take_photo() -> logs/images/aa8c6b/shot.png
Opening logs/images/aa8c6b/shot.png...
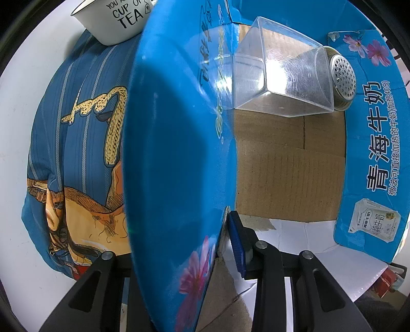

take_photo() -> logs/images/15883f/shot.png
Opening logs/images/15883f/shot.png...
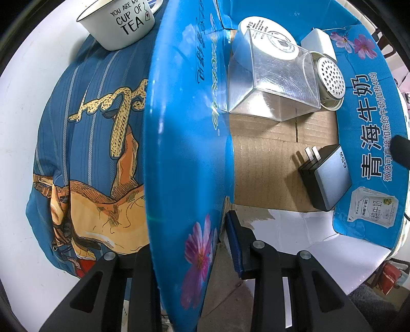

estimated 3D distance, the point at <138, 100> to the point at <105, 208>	7 in
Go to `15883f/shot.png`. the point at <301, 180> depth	11 in
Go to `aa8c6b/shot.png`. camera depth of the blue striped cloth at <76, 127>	7 in
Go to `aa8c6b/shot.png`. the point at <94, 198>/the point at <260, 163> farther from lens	the point at <260, 163>
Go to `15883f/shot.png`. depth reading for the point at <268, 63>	6 in
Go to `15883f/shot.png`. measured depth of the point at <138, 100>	8 in
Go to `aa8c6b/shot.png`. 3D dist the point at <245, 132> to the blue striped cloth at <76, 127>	11 in
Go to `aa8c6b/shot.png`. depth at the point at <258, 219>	10 in
